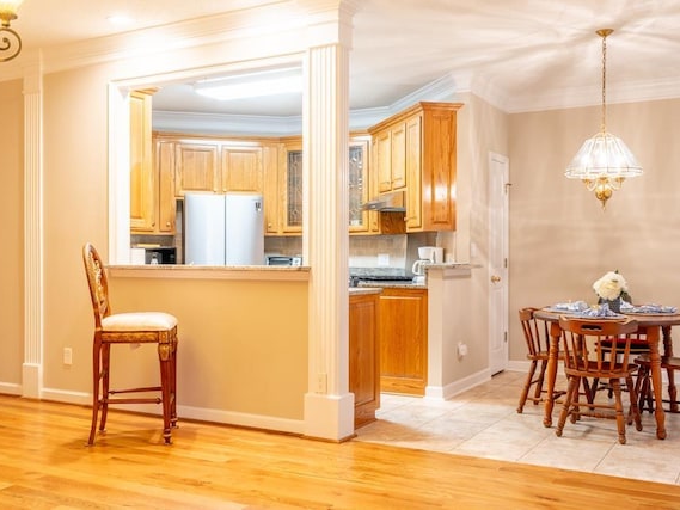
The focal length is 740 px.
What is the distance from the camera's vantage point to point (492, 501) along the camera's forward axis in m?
3.25

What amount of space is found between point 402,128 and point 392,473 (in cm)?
351

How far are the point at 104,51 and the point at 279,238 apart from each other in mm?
3354

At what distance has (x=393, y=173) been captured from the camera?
256 inches

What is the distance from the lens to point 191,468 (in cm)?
372

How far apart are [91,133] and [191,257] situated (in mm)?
2525

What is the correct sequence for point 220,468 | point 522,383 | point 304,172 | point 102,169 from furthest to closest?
1. point 522,383
2. point 102,169
3. point 304,172
4. point 220,468

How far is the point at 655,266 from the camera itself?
6.48 m

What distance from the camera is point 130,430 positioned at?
14.9ft

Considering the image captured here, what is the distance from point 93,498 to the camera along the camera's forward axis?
10.7ft

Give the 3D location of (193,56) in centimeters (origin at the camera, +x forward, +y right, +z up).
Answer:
(483, -96, 130)

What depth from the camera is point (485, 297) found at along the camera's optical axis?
651 centimetres

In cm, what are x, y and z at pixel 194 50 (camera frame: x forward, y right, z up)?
(482, -95, 134)

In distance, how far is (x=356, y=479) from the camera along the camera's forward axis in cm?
355

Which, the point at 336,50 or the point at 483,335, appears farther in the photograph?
the point at 483,335

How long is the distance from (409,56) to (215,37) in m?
1.60

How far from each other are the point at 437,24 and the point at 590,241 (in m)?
2.86

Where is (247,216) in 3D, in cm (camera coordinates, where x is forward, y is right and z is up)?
(775, -97, 40)

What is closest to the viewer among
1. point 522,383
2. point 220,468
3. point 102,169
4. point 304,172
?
point 220,468

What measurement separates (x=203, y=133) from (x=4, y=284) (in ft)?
9.95

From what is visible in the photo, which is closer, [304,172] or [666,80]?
[304,172]

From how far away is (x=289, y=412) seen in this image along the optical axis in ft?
14.6

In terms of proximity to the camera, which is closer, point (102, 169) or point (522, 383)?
point (102, 169)
